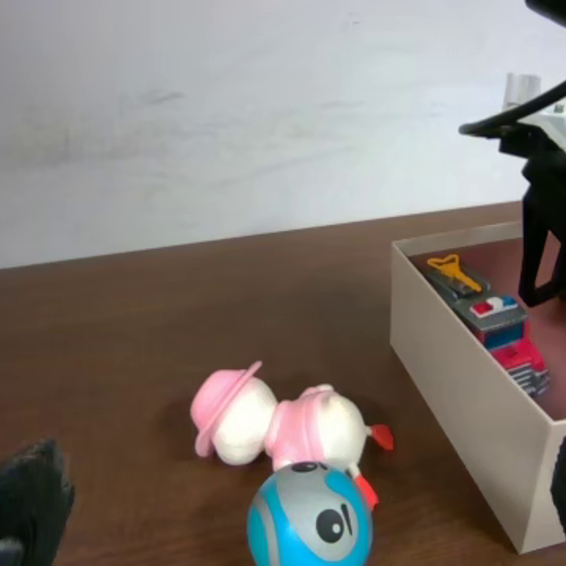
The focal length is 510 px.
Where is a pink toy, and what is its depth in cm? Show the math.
Pixel: (308, 430)
Edge pixels: (193, 398), (362, 447)
Size in pixels = sqrt((362 - 193)^2 + (447 - 398)^2) = 176 px
Real size ≈ 10.4 cm
Depth = focal length * real size / size in pixels = 510 * 10.4 / 176 = 30.1 cm
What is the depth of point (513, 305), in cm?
34.1
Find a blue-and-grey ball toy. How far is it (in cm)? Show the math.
Pixel: (308, 511)
Edge pixels: (249, 514), (370, 514)
Size in pixels = 370 - 249 = 121 px
Real size ≈ 5.5 cm
Depth = focal length * real size / size in pixels = 510 * 5.5 / 121 = 23.2 cm
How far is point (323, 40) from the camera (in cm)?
54.6
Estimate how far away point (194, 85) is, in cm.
54.3
